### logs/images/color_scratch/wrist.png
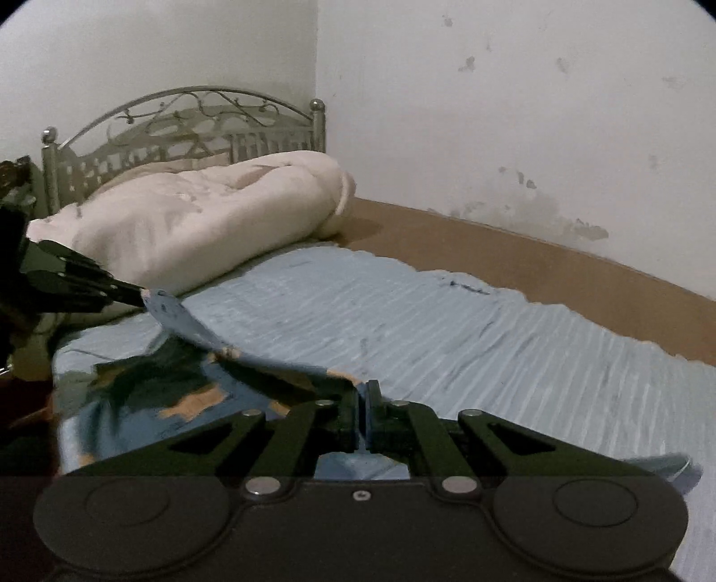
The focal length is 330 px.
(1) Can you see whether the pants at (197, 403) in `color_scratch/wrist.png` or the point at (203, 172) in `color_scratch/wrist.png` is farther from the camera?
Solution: The point at (203, 172) in `color_scratch/wrist.png` sits farther back.
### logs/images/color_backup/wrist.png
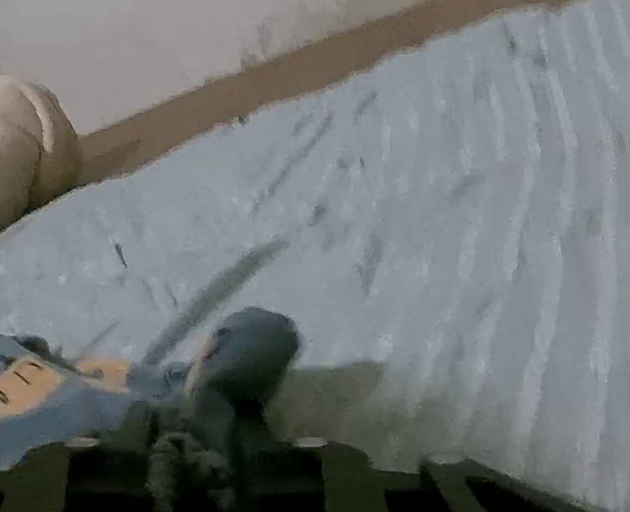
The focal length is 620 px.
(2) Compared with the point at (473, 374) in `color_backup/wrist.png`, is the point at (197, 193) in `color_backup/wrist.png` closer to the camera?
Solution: No
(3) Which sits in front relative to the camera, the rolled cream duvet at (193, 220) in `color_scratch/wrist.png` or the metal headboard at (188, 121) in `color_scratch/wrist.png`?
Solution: The rolled cream duvet sits closer.
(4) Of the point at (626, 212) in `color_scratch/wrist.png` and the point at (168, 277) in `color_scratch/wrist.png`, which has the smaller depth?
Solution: The point at (168, 277) in `color_scratch/wrist.png`, I think.
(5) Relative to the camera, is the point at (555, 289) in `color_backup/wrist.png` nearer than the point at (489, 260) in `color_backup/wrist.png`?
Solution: Yes
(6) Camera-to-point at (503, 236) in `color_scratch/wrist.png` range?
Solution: Estimated at 44.9 in.
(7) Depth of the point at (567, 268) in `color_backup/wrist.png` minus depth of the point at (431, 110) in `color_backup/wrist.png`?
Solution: That's about -7.3 in.
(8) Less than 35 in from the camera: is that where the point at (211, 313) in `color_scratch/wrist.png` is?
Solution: Yes
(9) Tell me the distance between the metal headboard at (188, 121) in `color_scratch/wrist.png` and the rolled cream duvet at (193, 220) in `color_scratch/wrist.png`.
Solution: I get 40.9 in.
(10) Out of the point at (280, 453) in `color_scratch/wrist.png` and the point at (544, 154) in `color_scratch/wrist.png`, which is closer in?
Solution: Pretty sure it's the point at (280, 453) in `color_scratch/wrist.png`.
